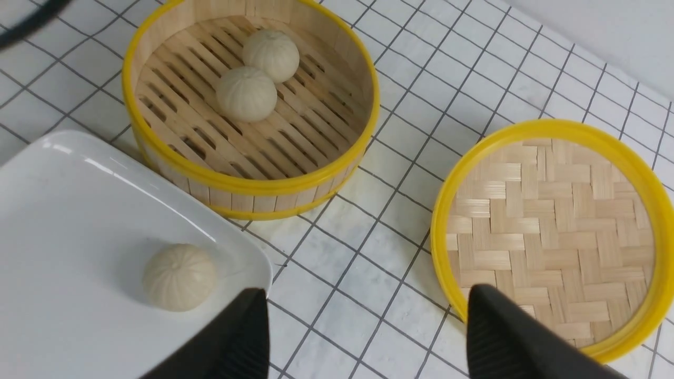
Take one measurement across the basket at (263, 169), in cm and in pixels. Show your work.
Real size ≈ 20.8 cm
Edges: (127, 109), (378, 109)
Size in pixels = 378 - 127 = 251 px
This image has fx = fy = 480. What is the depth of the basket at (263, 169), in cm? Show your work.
Depth = focal length × real size / size in pixels = 480 × 20.8 / 251 = 39.8 cm
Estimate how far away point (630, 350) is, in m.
0.410
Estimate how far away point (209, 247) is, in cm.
39.7
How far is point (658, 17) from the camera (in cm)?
53.8
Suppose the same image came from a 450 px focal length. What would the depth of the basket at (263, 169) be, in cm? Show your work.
Depth = focal length × real size / size in pixels = 450 × 20.8 / 251 = 37.3 cm
